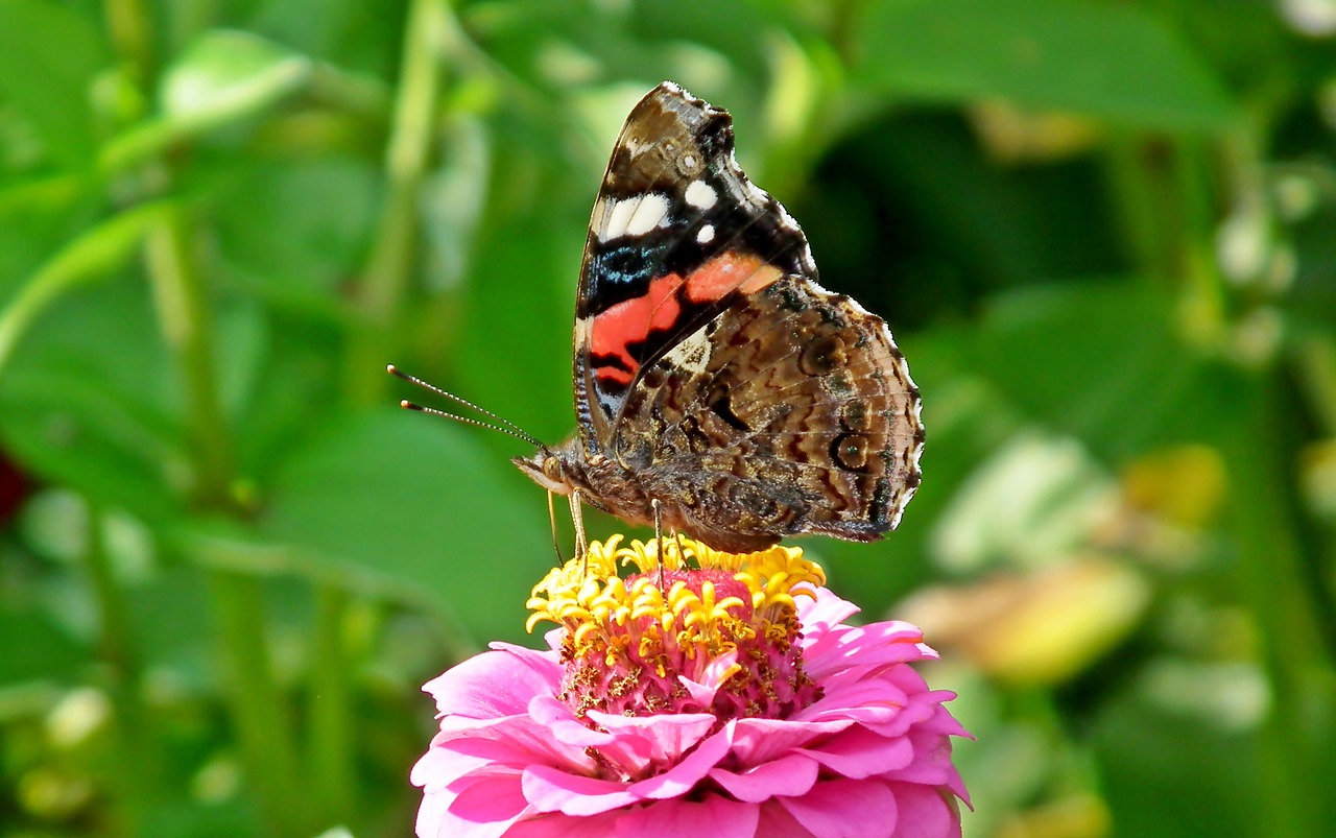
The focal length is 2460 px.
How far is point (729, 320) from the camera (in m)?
0.219
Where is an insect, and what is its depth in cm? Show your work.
Pixel: (724, 358)
Edge pixels: (624, 126), (801, 531)
Apparent span = sqrt((801 - 624)**2 + (531 - 126)**2) = 442 px
Physical span ~ 3.9 cm
Distance from the camera = focal length * physical span / apparent span = 2460 * 3.9 / 442 = 21.7 cm
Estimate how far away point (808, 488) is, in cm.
22.1
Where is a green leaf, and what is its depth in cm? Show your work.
Pixel: (414, 513)
Edge pixels: (289, 460), (543, 572)
Apparent span = sqrt((543 - 289)**2 + (572 - 460)**2) = 278 px
Physical span ~ 2.9 cm
Distance from the camera = focal length * physical span / apparent span = 2460 * 2.9 / 278 = 25.7 cm
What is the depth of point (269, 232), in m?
0.290
